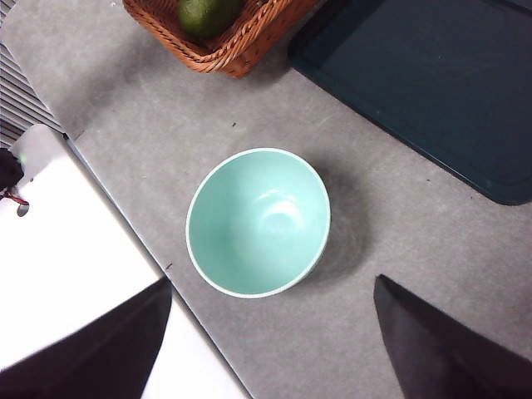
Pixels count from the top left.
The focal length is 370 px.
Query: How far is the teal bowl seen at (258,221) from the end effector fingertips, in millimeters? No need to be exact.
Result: 229 millimetres
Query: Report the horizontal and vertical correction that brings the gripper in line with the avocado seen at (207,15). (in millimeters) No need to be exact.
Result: Left: 72 millimetres, up: 110 millimetres
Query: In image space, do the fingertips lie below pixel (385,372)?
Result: No
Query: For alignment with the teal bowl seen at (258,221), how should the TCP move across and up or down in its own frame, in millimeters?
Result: Left: 13 millimetres, down: 76 millimetres
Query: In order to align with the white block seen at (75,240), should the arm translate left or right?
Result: Left
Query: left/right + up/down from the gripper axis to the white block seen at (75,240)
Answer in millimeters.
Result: Left: 220 millimetres, down: 124 millimetres
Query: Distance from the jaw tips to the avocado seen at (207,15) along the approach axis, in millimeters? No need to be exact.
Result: 355 millimetres
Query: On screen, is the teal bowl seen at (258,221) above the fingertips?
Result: Yes
